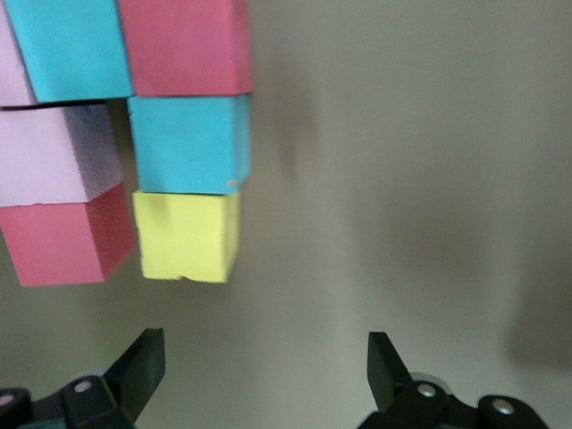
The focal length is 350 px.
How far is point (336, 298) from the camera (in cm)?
30.7
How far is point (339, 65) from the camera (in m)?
0.239
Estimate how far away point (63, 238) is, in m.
0.229
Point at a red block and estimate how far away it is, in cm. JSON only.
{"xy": [60, 243], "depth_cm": 23.0}
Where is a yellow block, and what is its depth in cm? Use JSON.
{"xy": [188, 230], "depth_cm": 22.5}
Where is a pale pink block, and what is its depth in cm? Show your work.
Position in the image: (58, 152)
Edges: (56, 107), (61, 202)
Size in the image = sqrt((61 - 56)**2 + (202 - 107)**2) = 95 px
Real size ~ 5.8 cm
Distance from the camera = focal length * real size / size in the image = 350 * 5.8 / 95 = 21.4 cm
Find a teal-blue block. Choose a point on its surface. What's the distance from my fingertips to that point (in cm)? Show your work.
Where the fingertips would meet: pixel (267, 349), depth ~ 16.4 cm
Teal-blue block: pixel (70, 39), depth ~ 18.8 cm
Ahead = object depth - fingertip depth = 18.8 - 16.4 = 2.4 cm
Right of the fingertips ~ -11.0 cm
Down from the fingertips ~ -16.0 cm
Distance = sqrt(ahead**2 + right**2 + down**2) = sqrt(2.4**2 + (-11.0)**2 + (-16.0)**2) = 19.6 cm
